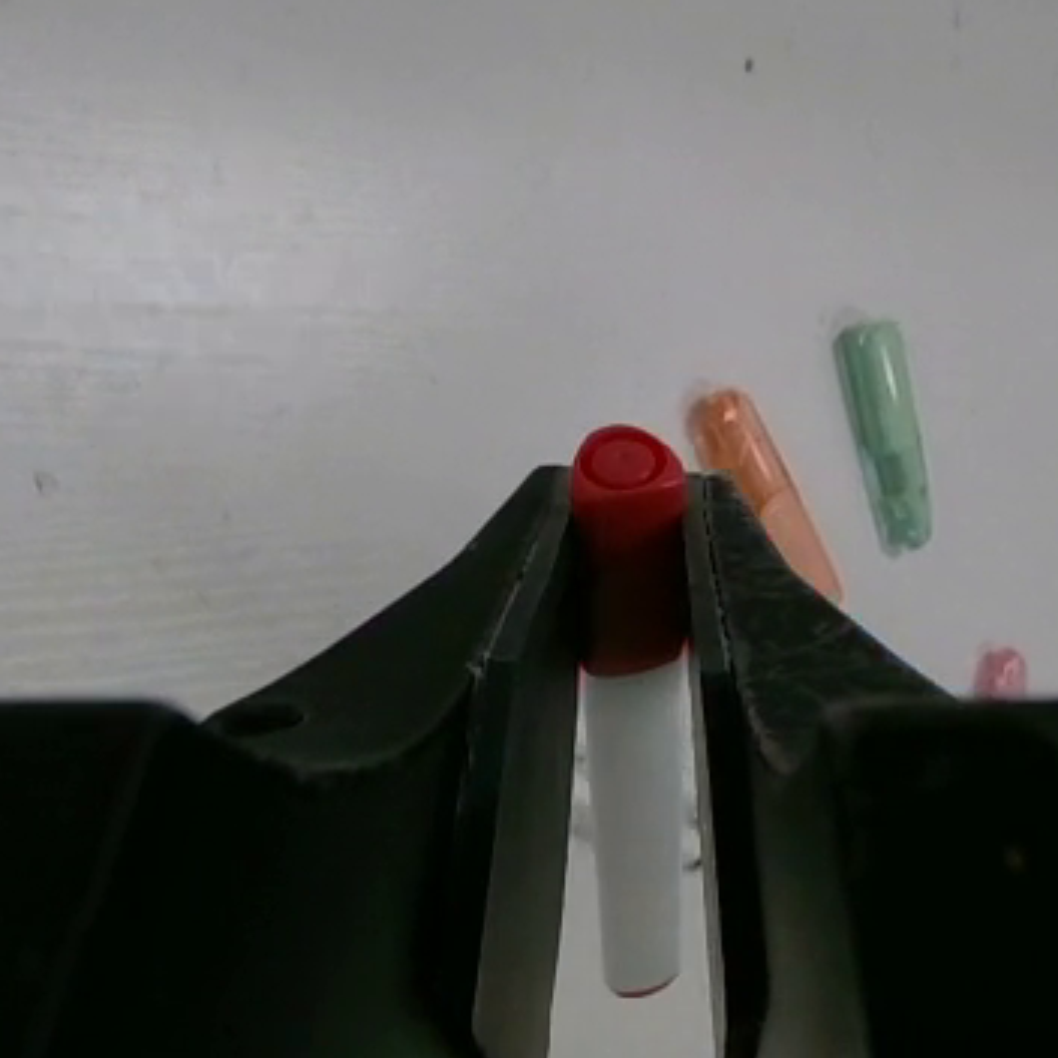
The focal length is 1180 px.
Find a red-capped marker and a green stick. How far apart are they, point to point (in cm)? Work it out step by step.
Red-capped marker: at (626, 497), depth ~ 12.8 cm
Green stick: at (888, 431), depth ~ 42.5 cm
Offset across the image ~ 8.2 cm
Depth offset = 42.5 - 12.8 = 29.7 cm
Straight-line distance = sqrt(offset across the image**2 + depth offset**2) = sqrt(8.2**2 + 29.7**2) = 30.8 cm
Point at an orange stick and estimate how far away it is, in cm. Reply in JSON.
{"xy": [746, 449], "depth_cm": 36.9}
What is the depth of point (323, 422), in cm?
28.0
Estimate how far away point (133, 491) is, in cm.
24.6
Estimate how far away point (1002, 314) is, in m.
0.52
